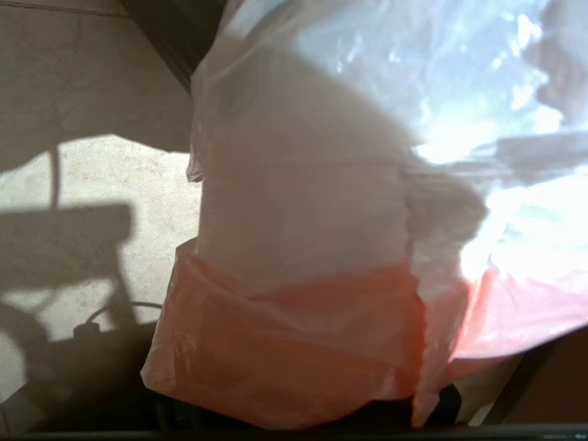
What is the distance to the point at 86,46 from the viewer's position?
0.304 metres

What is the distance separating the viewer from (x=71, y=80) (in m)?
0.310

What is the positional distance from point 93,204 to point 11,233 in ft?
0.248

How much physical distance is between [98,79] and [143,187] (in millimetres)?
108

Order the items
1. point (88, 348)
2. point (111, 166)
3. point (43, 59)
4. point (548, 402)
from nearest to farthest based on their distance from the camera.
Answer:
point (43, 59) < point (111, 166) < point (88, 348) < point (548, 402)

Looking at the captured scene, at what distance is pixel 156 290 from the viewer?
44.9 centimetres

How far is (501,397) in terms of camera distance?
1.153 m

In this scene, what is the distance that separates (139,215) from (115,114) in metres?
0.105

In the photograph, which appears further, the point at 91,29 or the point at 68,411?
the point at 68,411

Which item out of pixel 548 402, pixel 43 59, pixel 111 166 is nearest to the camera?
pixel 43 59

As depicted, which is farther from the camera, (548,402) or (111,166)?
(548,402)

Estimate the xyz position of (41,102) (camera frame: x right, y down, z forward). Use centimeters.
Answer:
(-20.7, -9.7, 30.6)

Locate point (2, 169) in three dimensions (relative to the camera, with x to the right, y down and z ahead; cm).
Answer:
(-24.8, -4.3, 31.4)

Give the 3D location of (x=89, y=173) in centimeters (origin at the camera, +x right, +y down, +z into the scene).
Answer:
(-18.9, -4.4, 35.1)

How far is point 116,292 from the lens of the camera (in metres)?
0.424

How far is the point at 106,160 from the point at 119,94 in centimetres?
6.2

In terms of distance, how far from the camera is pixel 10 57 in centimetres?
28.2

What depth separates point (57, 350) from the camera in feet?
1.385

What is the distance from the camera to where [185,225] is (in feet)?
1.409

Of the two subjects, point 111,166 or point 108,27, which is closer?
point 108,27

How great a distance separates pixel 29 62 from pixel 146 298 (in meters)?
0.267

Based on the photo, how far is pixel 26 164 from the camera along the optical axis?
1.055 feet

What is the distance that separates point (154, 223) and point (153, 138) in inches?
3.60
